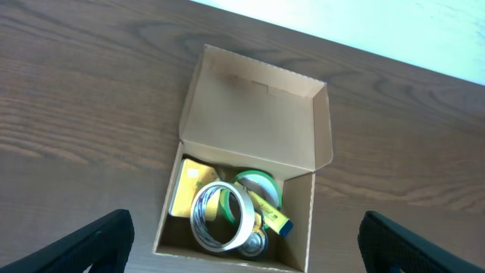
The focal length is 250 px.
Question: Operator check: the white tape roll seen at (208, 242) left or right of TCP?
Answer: Should be left.

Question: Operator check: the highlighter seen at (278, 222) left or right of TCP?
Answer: Should be right.

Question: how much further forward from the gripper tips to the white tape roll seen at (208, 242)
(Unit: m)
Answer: Estimated 0.161 meters.

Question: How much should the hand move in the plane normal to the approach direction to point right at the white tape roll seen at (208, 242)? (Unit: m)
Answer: It's 0.048 meters left and 0.198 meters down in the gripper's frame.

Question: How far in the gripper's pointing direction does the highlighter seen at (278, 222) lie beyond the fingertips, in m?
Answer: Close to 0.186 meters.

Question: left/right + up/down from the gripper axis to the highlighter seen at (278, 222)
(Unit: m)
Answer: To center the highlighter seen at (278, 222) on the tool axis, the gripper moves 0.048 meters right and 0.188 meters down.

